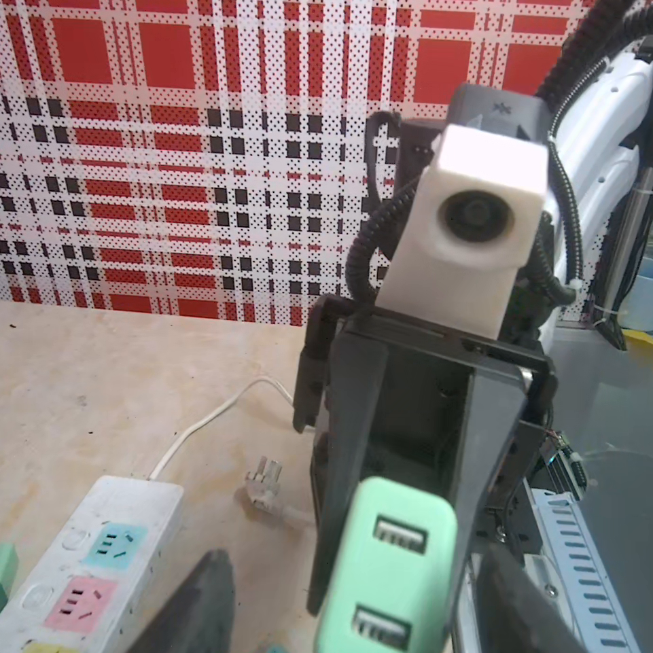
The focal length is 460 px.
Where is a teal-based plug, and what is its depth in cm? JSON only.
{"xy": [378, 642], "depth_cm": 9.6}
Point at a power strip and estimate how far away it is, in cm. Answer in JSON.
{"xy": [57, 639], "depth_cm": 29.0}
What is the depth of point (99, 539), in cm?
34.9
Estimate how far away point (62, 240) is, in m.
0.732
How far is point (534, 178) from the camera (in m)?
0.125
